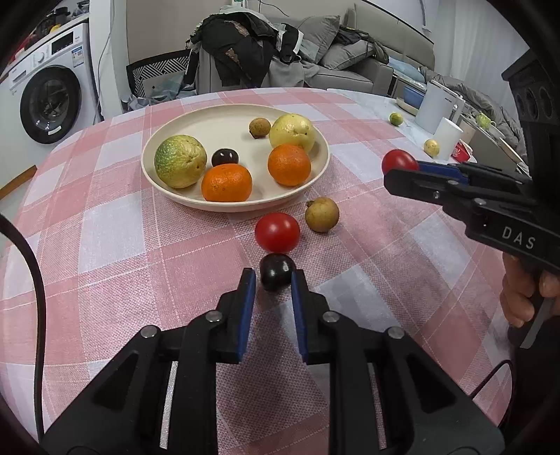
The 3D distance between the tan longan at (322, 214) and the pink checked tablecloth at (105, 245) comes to 17.9 cm.
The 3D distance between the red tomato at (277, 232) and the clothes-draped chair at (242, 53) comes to 94.2 cm.
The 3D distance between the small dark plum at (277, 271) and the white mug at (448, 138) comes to 69.1 cm.
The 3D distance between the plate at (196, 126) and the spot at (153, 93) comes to 151.7 cm.
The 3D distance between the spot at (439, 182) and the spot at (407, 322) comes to 10.2 cm.
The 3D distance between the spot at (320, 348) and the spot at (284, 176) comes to 14.2 cm.
